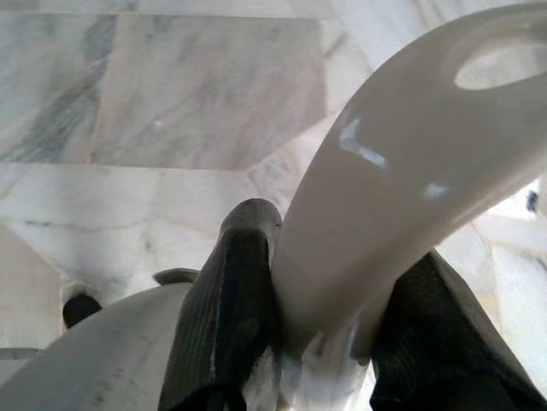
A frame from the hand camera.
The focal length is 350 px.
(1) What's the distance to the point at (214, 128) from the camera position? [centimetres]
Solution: It's roughly 66.6 cm from the lens.
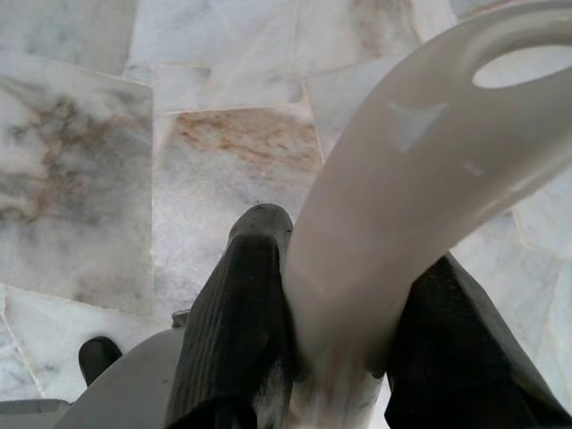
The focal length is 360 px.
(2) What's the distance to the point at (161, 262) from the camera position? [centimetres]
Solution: It's roughly 65.1 cm from the lens.
